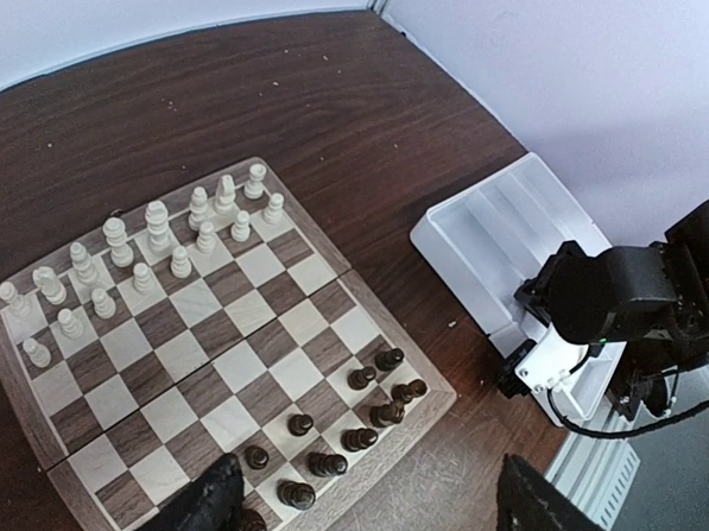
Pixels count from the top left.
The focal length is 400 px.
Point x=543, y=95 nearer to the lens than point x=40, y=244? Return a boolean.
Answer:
False
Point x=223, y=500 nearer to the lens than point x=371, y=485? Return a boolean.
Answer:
True
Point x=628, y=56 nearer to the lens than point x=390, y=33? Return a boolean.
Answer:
True
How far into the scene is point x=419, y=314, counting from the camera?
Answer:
Approximately 37 cm.
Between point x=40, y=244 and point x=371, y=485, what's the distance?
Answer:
Approximately 34 cm.
